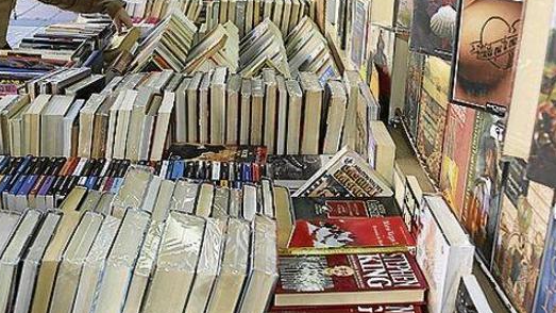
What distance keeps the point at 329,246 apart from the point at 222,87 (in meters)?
0.85

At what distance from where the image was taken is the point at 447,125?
4.91 feet

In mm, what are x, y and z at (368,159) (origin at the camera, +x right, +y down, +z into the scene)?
(224, 6, 1908)

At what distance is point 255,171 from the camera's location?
1.86 m

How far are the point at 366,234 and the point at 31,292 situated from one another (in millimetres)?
633

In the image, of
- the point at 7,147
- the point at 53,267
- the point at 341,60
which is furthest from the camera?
the point at 341,60

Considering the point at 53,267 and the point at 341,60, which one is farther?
the point at 341,60

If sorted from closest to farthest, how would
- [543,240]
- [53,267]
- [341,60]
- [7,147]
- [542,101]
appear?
[542,101] → [543,240] → [53,267] → [7,147] → [341,60]

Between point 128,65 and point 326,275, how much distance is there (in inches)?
64.2

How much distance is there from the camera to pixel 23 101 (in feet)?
6.71

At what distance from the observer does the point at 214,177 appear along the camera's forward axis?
1.81 meters

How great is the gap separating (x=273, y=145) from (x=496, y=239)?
1031mm

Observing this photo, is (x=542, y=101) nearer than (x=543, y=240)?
Yes

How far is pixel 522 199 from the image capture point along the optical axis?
3.73 ft

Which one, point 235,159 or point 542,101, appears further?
point 235,159

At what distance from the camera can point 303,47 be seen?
3.41 meters

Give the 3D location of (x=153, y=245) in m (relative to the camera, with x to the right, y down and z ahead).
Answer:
(-0.22, 0.15, 1.32)

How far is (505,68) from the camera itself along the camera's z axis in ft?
3.60

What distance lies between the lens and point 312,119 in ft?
7.11

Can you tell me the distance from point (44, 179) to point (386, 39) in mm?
967

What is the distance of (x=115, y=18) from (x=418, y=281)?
6.02 feet

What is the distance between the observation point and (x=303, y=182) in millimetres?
1941

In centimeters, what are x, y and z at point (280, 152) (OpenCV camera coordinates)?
(1, -1, 220)
